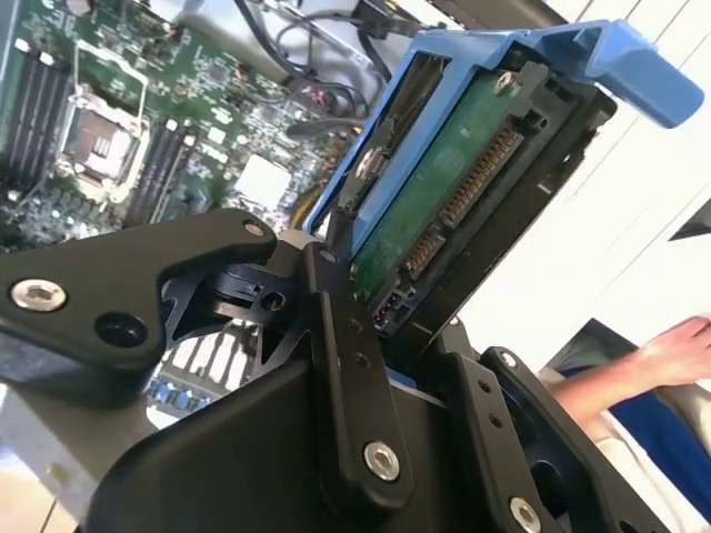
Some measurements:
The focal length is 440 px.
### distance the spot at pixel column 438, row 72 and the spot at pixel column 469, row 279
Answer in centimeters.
That's roughly 7.1 cm.

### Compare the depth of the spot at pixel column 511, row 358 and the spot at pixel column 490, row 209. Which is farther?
The spot at pixel column 511, row 358 is deeper.

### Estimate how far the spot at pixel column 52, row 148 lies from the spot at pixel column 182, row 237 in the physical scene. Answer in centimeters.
approx 45.8 cm

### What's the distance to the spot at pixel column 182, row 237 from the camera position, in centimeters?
Around 8.8 cm.

